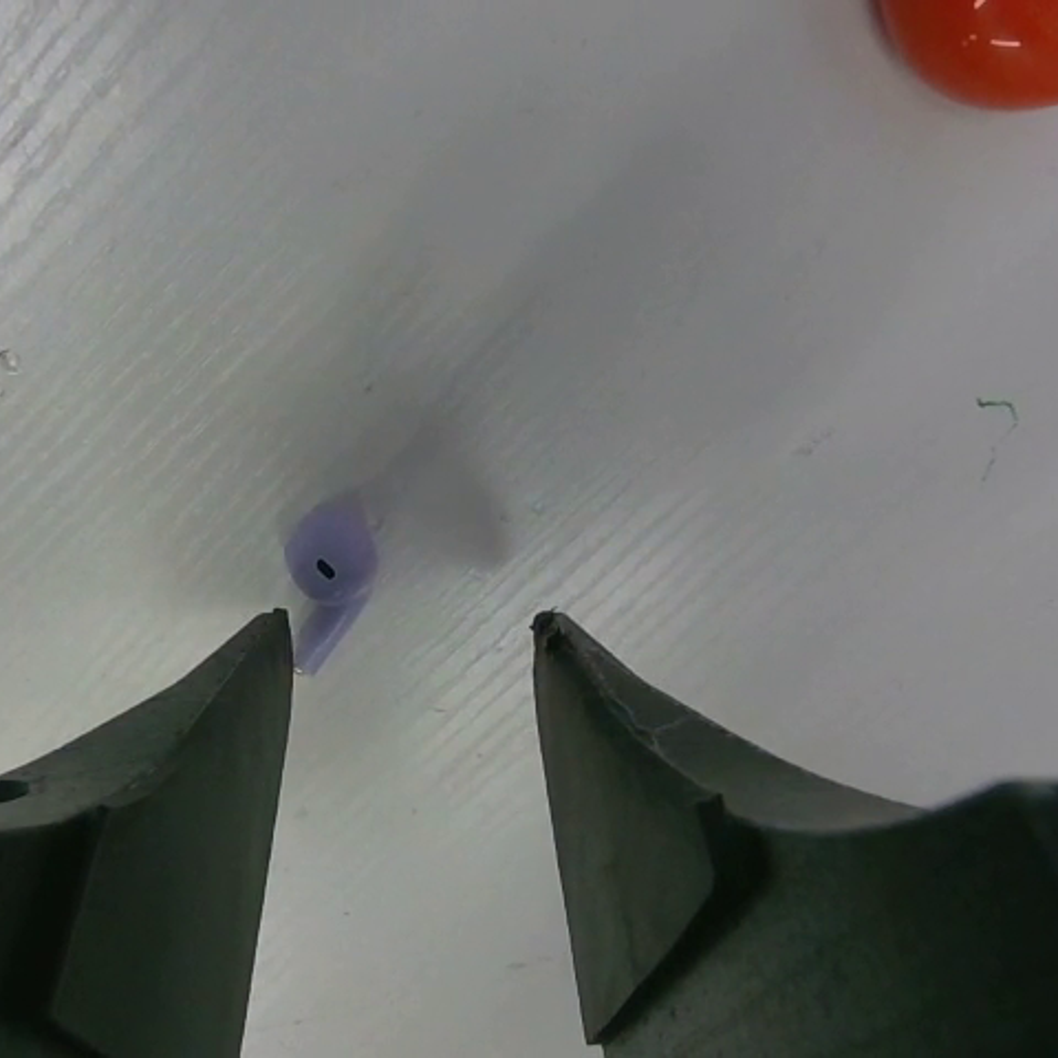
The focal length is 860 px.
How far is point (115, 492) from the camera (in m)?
0.145
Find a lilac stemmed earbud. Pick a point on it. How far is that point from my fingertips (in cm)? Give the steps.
Where the fingertips would meet: pixel (412, 629), depth ≈ 14.9 cm
Lilac stemmed earbud: pixel (331, 556), depth ≈ 15.4 cm
Ahead = object depth - fingertip depth = 15.4 - 14.9 = 0.5 cm
Right of the fingertips ≈ -1.4 cm
Down from the fingertips ≈ -1.2 cm
Total distance = sqrt(ahead^2 + right^2 + down^2) = sqrt(0.5^2 + (-1.4)^2 + (-1.2)^2) = 1.9 cm
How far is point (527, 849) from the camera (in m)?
0.192
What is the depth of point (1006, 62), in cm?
12.0
